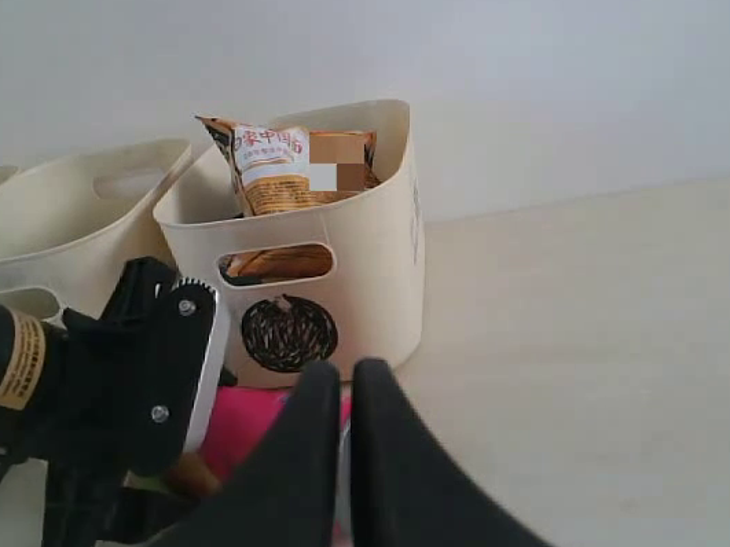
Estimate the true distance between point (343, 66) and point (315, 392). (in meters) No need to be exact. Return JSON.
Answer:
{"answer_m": 0.57}
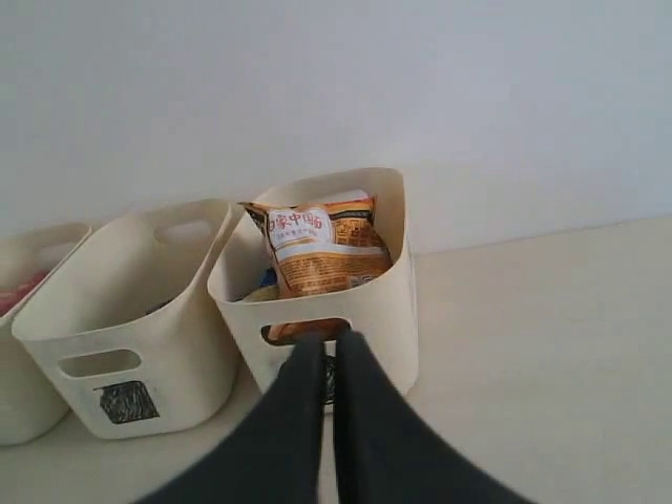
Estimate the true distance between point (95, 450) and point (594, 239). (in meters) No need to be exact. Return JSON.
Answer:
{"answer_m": 0.60}
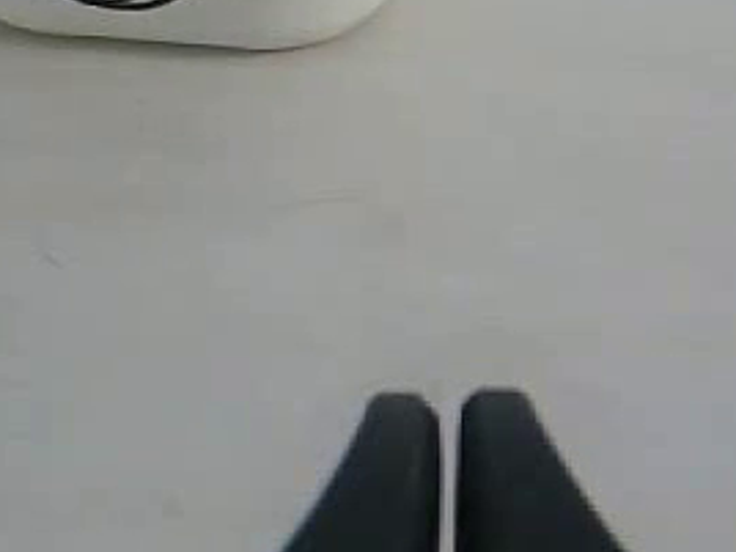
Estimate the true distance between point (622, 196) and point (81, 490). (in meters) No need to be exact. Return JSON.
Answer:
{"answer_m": 0.18}
